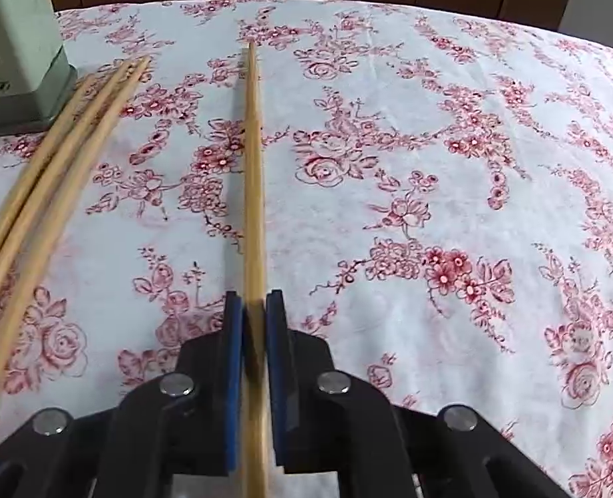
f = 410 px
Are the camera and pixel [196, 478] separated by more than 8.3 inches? Nope.
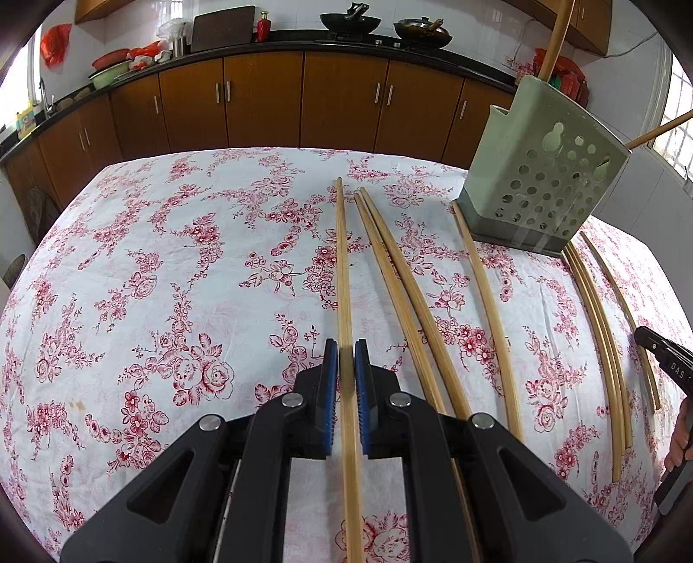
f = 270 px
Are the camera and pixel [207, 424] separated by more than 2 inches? Yep.
